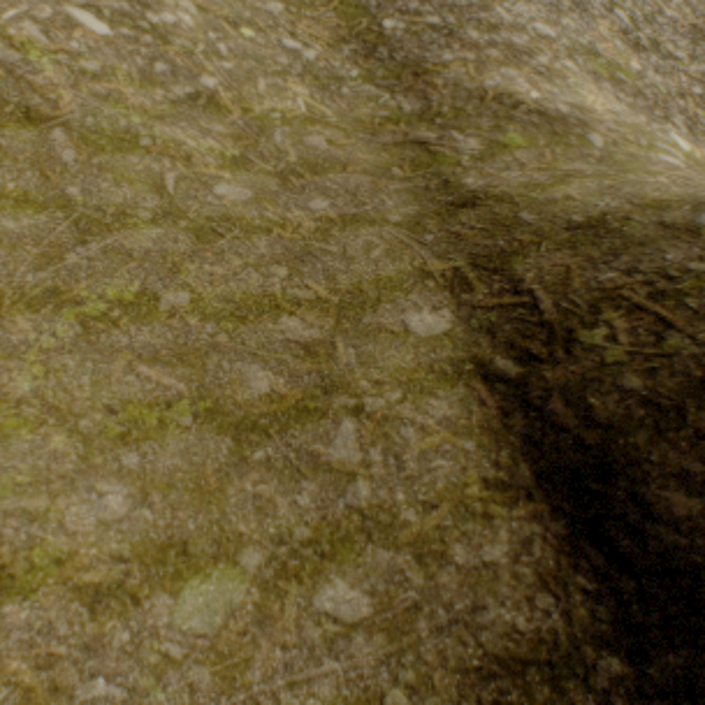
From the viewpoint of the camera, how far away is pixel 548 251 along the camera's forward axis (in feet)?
63.9

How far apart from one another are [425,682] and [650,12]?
3870 cm

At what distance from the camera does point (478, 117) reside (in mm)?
26119

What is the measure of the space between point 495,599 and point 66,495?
8089 mm

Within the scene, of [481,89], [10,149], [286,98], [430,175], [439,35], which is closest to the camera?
[10,149]

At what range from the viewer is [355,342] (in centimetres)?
1790

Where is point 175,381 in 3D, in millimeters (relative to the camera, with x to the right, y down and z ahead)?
(-3937, 574, 16067)

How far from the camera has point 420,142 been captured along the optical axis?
25.0 m

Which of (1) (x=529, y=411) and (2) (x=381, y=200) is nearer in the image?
(1) (x=529, y=411)

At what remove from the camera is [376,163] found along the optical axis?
24.0 meters

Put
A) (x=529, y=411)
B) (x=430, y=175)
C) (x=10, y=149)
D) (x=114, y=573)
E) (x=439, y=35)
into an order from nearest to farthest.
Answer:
1. (x=114, y=573)
2. (x=529, y=411)
3. (x=10, y=149)
4. (x=430, y=175)
5. (x=439, y=35)

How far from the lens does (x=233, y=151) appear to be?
22.3 metres

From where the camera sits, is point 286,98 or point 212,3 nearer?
point 286,98

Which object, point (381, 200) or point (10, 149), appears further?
point (381, 200)

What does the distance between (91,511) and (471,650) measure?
7.25 metres

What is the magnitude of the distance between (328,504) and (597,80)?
25.3 meters

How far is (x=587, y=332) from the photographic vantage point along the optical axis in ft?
56.6

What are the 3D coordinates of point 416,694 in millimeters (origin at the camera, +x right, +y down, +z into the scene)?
(1001, 5772, 13575)

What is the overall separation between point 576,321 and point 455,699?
843 cm

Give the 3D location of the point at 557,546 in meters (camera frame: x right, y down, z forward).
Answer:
(3.77, 3.54, 14.89)

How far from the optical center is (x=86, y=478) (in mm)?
14003

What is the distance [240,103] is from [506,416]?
46.7 feet

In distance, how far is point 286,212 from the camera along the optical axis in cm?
2099
